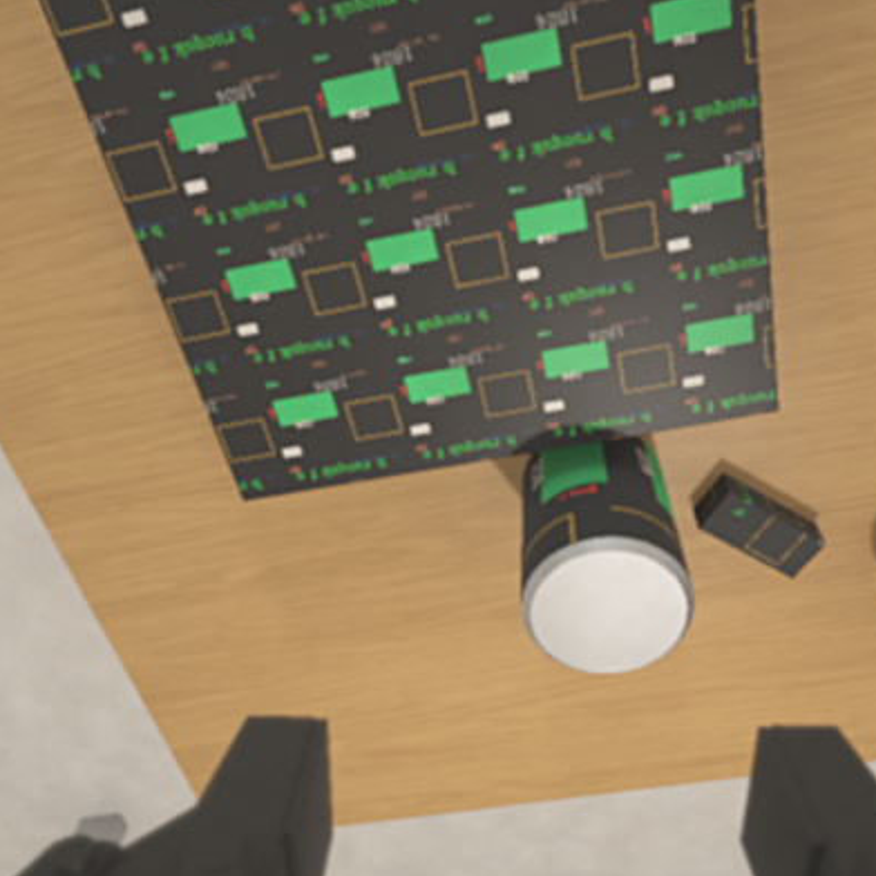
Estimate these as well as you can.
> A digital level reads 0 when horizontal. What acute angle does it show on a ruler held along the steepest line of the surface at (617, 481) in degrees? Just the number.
90
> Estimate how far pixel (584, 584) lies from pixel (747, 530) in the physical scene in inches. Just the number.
5.2
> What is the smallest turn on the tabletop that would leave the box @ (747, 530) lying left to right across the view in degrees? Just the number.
29
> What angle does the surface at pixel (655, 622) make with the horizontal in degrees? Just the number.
0
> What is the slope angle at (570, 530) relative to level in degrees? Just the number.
90
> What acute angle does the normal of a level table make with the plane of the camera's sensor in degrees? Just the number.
61
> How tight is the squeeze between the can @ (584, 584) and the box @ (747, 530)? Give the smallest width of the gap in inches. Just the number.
0.8
